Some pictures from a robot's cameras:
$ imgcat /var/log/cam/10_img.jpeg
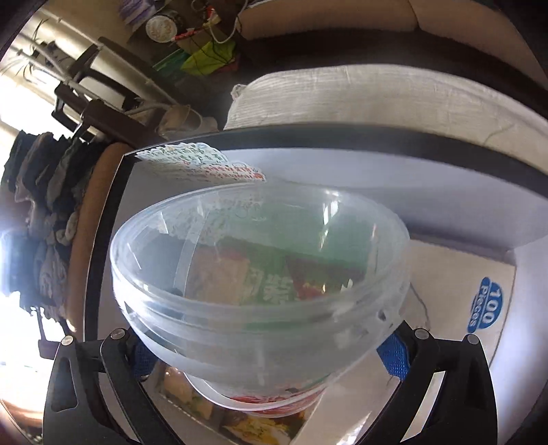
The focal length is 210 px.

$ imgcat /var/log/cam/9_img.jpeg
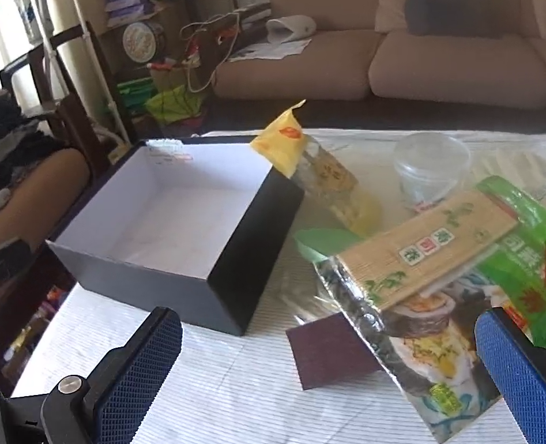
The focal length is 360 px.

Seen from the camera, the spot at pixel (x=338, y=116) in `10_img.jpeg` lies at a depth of 19.2 cm.
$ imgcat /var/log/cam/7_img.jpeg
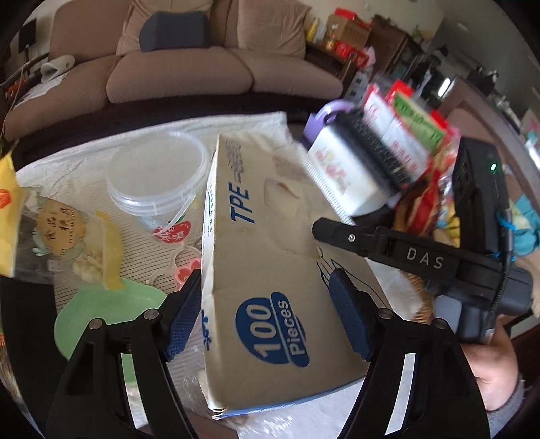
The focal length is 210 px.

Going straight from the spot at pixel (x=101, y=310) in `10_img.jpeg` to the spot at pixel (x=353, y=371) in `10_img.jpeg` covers 21.8 cm.
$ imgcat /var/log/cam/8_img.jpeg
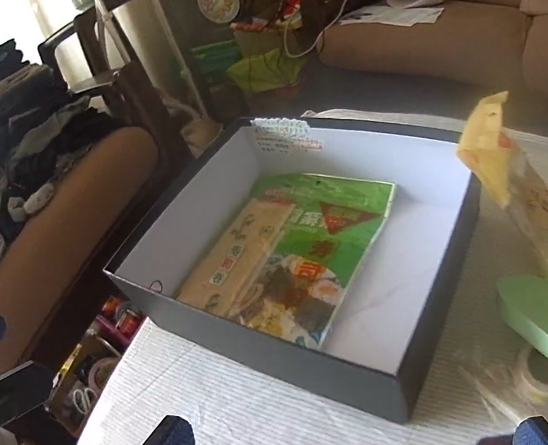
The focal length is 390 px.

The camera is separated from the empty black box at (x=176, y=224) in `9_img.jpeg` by 61.0 cm.
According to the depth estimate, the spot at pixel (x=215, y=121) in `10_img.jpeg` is 91.8 cm from the camera.
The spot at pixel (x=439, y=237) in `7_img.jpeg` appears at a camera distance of 25.8 cm.
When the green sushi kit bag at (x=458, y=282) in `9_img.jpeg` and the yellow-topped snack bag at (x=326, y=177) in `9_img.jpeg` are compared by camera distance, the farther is the yellow-topped snack bag.
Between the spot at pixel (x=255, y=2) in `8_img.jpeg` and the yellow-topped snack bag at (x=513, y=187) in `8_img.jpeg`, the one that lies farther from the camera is the spot at pixel (x=255, y=2) in `8_img.jpeg`.
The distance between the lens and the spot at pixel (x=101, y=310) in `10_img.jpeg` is 14.0 cm.
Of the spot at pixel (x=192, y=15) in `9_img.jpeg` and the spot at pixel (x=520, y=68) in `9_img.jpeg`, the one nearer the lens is the spot at pixel (x=520, y=68) in `9_img.jpeg`.
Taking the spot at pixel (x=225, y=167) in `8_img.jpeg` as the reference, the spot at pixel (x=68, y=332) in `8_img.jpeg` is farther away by 28.6 cm.
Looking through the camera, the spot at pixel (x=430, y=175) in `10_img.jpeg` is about 6.8 cm away.
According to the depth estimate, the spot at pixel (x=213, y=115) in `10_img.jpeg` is 94.9 cm from the camera.
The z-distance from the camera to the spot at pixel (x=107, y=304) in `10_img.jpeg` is 14.6 cm.
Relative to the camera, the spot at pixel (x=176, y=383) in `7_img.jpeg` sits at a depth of 15.4 cm.
